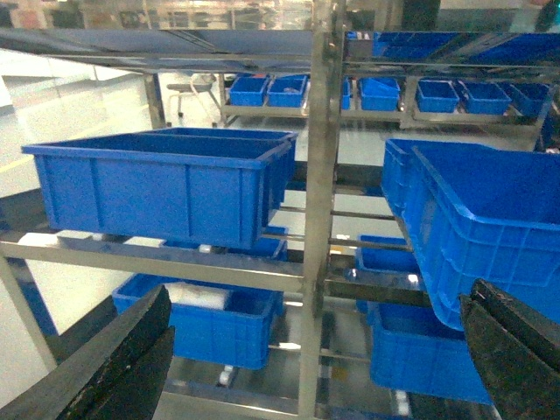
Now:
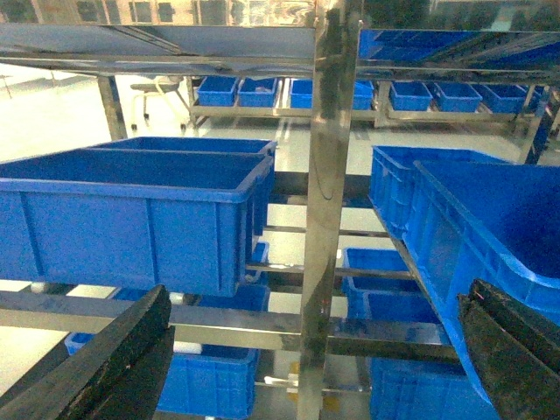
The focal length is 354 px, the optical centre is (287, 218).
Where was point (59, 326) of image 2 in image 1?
[114, 266]
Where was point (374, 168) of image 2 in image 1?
[386, 158]
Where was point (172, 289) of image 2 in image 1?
[202, 240]
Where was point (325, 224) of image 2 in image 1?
[321, 182]
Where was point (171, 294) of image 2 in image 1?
[201, 246]
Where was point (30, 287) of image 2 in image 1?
[91, 237]
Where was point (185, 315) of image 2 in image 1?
[212, 261]
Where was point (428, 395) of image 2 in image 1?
[420, 354]
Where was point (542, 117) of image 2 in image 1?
[549, 114]
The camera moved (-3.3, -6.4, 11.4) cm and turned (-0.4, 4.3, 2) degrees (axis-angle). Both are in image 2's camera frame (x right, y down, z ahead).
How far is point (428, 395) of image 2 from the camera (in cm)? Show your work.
Match in image 1: (420, 354)
Lens distortion: small
Corrected for the turn = (420, 354) rotated by (0.4, -4.3, -2) degrees = (395, 344)
Parallax in y = 344 − 395 = -51 px
Pixels from centre = 344 − 218 = 126 px
Depth = (focal length × move down − pixels from centre × move ahead) ÷ parallax = (354 × (-6.4) − 126 × 11.4) ÷ (-51) = (-2265.6 − 1436.4) ÷ (-51) = -3702 ÷ (-51) = 72.6 cm
